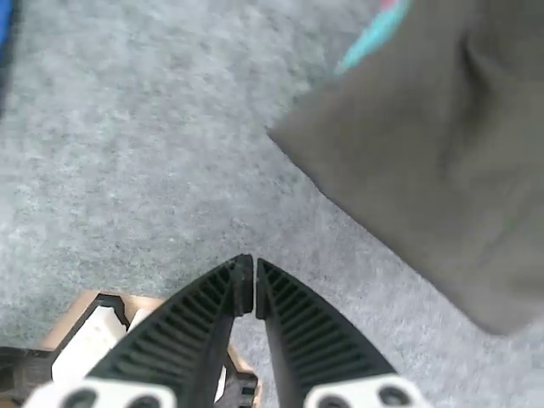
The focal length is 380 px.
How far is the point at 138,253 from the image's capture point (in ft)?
0.77

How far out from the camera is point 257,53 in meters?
0.20

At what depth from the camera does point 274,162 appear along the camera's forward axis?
0.722ft

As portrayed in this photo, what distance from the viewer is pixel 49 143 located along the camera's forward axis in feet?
0.69

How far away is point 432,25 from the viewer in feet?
0.49

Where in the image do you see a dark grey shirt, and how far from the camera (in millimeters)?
[442, 144], 172 millimeters

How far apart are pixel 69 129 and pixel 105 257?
0.258ft

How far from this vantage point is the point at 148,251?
0.23m

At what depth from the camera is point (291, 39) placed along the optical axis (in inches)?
7.78

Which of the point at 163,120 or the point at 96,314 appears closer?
the point at 163,120

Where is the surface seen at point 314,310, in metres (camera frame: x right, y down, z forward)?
(0.009, 0.029, 0.105)

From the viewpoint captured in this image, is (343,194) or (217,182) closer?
(343,194)

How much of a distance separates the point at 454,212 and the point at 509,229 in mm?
29

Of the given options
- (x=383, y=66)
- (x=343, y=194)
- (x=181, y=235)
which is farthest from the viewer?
(x=181, y=235)

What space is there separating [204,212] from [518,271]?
17.1cm

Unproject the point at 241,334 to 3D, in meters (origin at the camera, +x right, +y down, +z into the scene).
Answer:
(-0.026, 0.088, 0.260)

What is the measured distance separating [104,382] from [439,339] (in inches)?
9.86

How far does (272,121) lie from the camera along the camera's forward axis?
212mm
